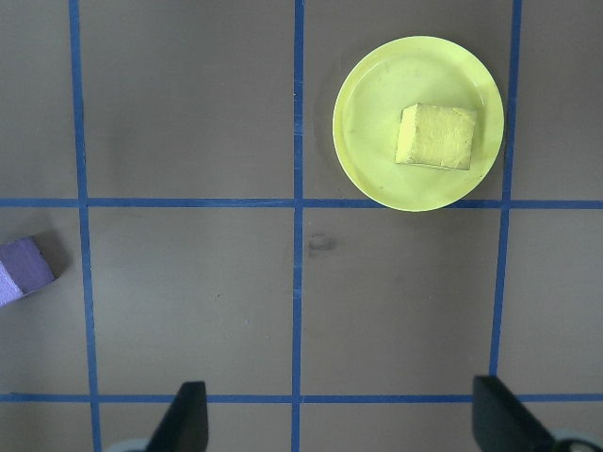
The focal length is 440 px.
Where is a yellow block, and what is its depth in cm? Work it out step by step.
Position in the image: (435, 137)
Edge pixels: (397, 132), (472, 140)
Apparent size = √((472 − 397)² + (140 − 132)²) = 75 px
Actual size ≈ 8.0 cm
Depth = focal length × actual size / apparent size = 440 × 8.0 / 75 = 46.9 cm
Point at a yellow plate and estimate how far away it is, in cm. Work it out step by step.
Position in the image: (367, 127)
Edge pixels: (418, 36), (418, 211)
Apparent size = 211 − 36 = 175 px
Actual size ≈ 18.6 cm
Depth = focal length × actual size / apparent size = 440 × 18.6 / 175 = 46.8 cm
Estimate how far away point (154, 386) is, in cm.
52.7
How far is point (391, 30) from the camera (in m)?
0.472
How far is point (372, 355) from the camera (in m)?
0.524
